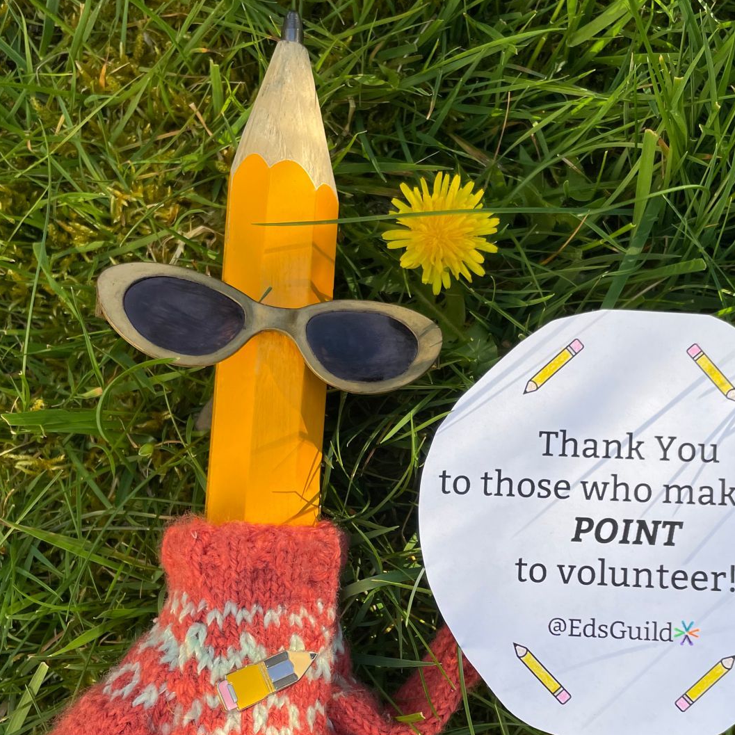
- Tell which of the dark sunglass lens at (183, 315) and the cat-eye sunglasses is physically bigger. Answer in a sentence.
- Between the dark sunglass lens at (183, 315) and the cat-eye sunglasses, the bigger item is the cat-eye sunglasses.
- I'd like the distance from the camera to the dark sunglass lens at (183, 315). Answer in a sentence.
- From where the picture was taken, the dark sunglass lens at (183, 315) is about 36.9 cm away.
